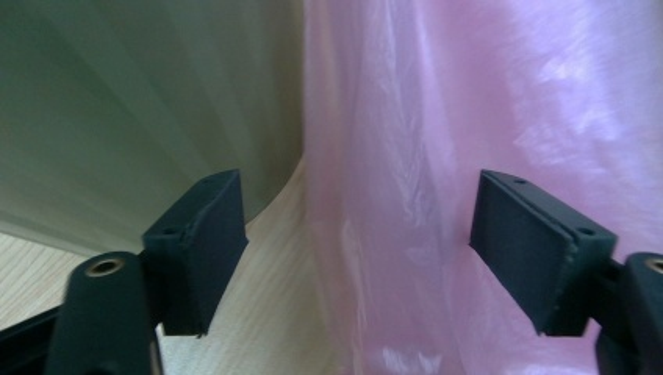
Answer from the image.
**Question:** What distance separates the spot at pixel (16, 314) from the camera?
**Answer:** 6.0 inches.

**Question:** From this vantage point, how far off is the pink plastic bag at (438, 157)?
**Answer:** 6.4 inches.

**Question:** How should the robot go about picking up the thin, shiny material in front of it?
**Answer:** Pinch a loose fold of it gently and lift slowly so it doesn't tear or slip.

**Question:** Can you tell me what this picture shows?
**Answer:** It's a close-up of two dark gripper fingers in front of a shiny, translucent pink plastic sheet or bag, with a smooth greenish-grey curved object beside it on a light wood-grain surface.

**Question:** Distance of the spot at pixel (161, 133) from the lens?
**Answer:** 3.8 inches.

